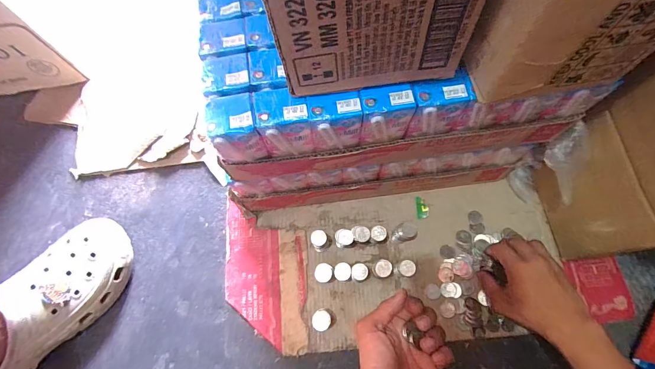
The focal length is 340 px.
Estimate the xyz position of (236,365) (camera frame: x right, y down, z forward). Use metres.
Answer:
(-0.127, 0.253, 0.476)

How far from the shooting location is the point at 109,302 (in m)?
0.494

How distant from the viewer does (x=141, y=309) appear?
19.76 inches

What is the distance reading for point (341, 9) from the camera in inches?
9.05

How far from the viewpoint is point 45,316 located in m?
0.447

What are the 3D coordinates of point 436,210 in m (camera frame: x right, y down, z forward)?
(0.172, 0.041, 0.528)

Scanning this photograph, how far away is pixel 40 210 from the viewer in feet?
1.824

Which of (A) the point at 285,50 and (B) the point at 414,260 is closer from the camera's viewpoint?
(A) the point at 285,50

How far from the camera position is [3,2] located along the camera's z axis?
1.507ft

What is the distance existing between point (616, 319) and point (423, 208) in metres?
0.307

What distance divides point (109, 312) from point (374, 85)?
0.492m

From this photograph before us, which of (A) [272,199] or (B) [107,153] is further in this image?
(B) [107,153]

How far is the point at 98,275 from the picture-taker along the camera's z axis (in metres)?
0.479

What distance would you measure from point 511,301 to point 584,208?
15.4 cm

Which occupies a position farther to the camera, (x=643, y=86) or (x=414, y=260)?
(x=414, y=260)

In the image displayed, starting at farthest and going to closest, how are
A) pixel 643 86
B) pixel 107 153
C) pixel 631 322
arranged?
pixel 107 153
pixel 631 322
pixel 643 86

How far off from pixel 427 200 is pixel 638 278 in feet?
1.053

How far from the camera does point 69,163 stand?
582 millimetres

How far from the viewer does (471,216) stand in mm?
523

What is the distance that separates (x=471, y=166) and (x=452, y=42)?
246 millimetres

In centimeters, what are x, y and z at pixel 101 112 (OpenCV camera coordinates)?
(-41.3, -13.2, 62.4)

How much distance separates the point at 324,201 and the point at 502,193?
0.284 metres

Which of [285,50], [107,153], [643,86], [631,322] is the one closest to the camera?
[285,50]
